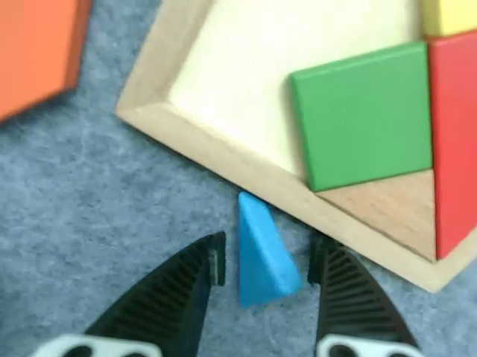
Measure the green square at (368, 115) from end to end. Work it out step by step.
Actual size: about 3.5 cm
Opposite edges: (301, 129), (429, 104)
Size in pixels = sqrt((429 - 301)^2 + (129 - 104)^2) = 130 px
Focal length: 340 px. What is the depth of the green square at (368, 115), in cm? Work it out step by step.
Depth = focal length * actual size / size in pixels = 340 * 3.5 / 130 = 9.2 cm
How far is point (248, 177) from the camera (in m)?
0.102
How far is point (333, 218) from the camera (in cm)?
10.8
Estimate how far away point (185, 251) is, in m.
0.106
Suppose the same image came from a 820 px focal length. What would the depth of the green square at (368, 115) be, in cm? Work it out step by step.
Depth = focal length * actual size / size in pixels = 820 * 3.5 / 130 = 22.1 cm
